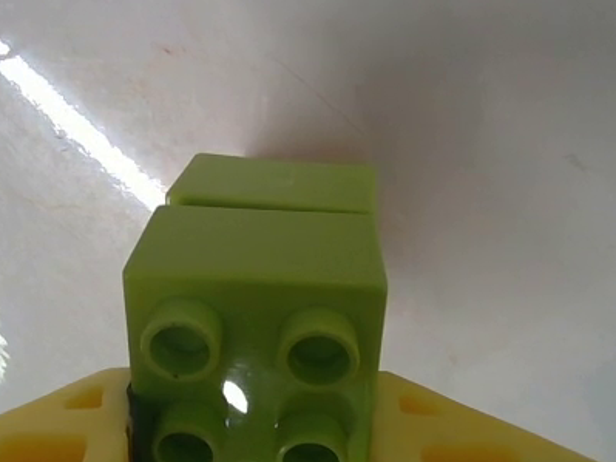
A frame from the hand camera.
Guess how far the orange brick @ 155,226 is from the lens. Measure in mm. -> I don't see the orange brick anywhere in the frame.
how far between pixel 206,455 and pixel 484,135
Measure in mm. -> 93 millimeters
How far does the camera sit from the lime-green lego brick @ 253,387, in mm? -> 79 millimeters
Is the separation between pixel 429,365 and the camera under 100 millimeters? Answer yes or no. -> No
